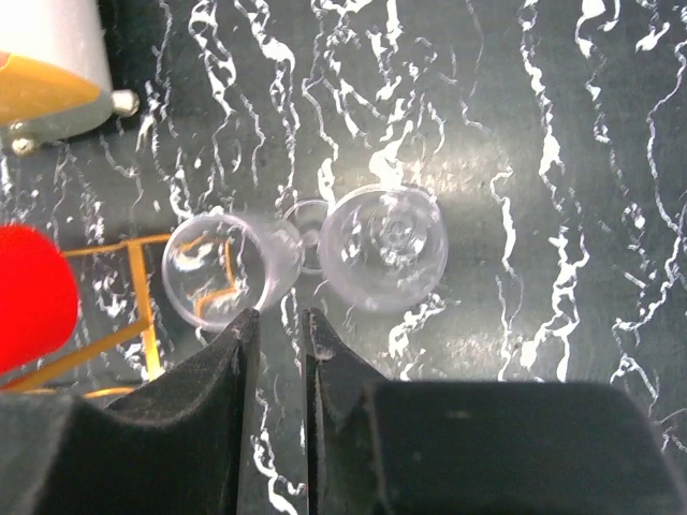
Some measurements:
Input: I'd like the distance from the camera to the point at (648, 225).
a: 14.7 inches
b: 20.9 inches
Output: a
Input: What depth would a depth sensor at the camera report for the point at (410, 191)?
a: 15.6 inches
b: 24.0 inches
c: 10.2 inches
d: 36.8 inches
Output: a
Input: how far is it the point at (529, 41) to the point at (336, 195)
a: 7.5 inches
b: 14.3 inches
c: 3.9 inches
Output: a
Input: How far do you reckon the point at (648, 225) is from the point at (410, 191)?
a: 14.3 inches
b: 7.1 inches
Output: b
Input: Compare the point at (336, 195) with the point at (206, 407): which one is closer to the camera?
a: the point at (336, 195)
b: the point at (206, 407)
Output: b
Input: So how far away from us is the point at (148, 91) in this picture?
a: 16.7 inches
b: 31.9 inches
Output: a
